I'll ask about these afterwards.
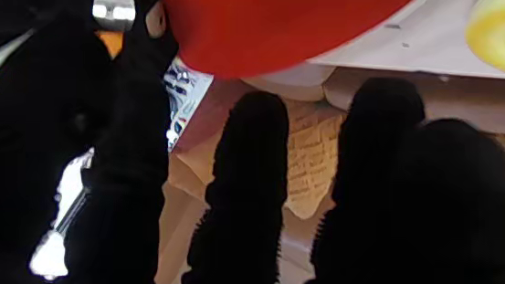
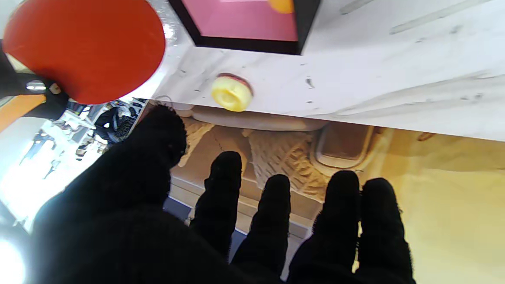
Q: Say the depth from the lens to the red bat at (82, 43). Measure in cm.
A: 25.1
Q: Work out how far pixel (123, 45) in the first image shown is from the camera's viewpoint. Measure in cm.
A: 17.7
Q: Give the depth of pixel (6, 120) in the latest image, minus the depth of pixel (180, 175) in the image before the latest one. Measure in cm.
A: -62.2
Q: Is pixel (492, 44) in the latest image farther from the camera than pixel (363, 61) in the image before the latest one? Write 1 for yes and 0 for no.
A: 0
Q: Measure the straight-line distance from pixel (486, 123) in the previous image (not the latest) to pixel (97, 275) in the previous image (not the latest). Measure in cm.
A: 56.3
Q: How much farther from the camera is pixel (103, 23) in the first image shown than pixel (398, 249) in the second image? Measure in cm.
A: 6.2
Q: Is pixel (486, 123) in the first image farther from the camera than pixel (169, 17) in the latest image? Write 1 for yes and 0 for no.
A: 1
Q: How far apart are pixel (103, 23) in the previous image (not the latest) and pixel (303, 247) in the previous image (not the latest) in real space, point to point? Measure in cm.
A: 53.3
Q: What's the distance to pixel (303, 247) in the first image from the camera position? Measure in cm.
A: 65.8
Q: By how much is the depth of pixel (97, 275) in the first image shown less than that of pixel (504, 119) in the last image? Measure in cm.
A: 18.8
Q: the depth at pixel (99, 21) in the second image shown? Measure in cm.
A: 24.9
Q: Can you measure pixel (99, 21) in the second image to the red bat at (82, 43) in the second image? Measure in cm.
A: 2.9
